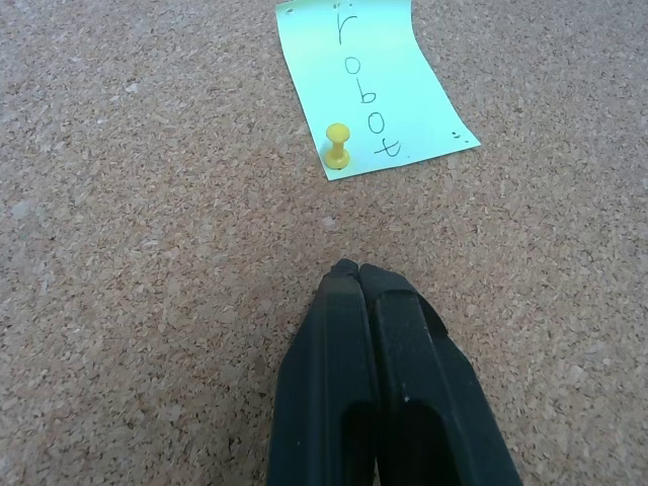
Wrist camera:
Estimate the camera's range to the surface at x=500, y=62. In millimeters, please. Approximately 158 millimeters.
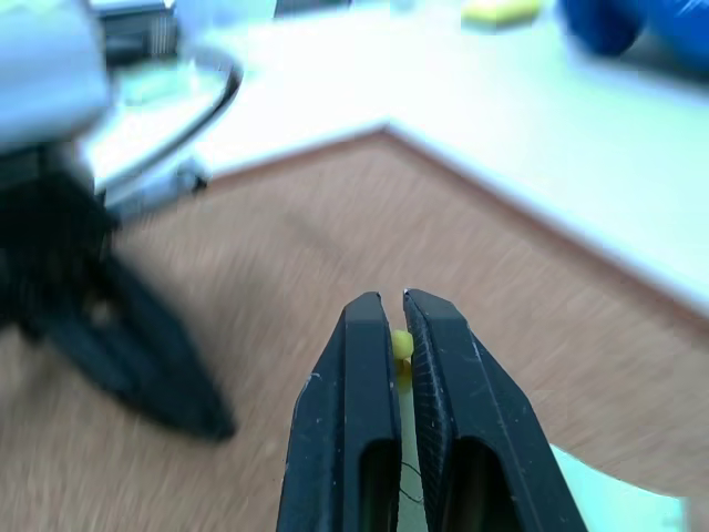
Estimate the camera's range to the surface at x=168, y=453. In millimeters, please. Approximately 144 millimeters.
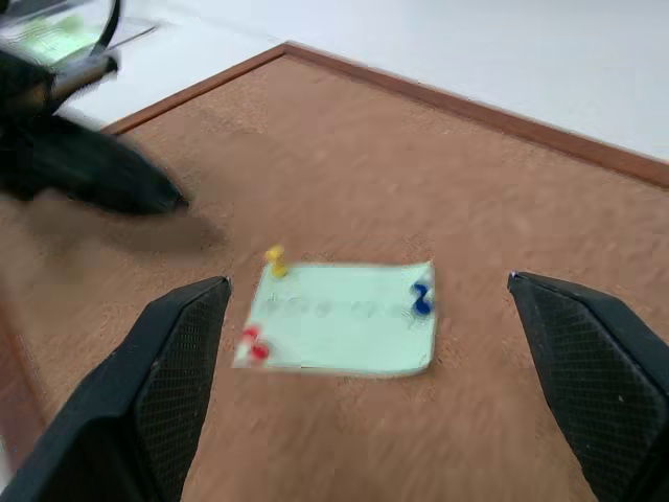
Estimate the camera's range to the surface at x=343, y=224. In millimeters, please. Approximately 201 millimeters.
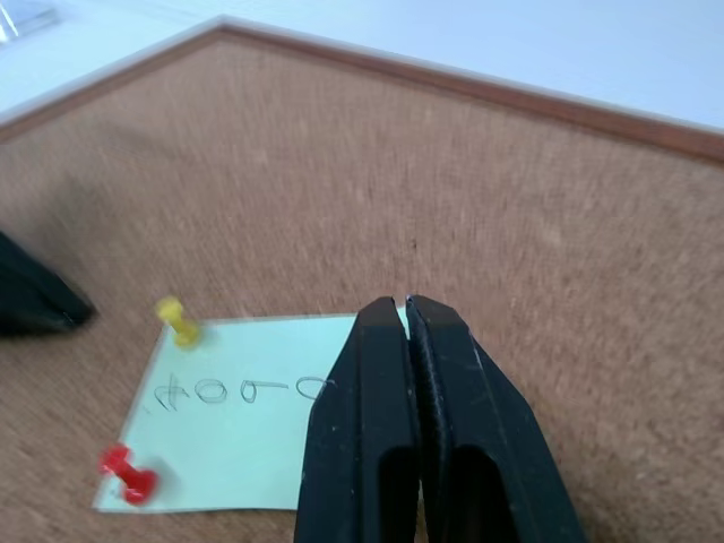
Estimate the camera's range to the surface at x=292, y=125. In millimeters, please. Approximately 219 millimeters.
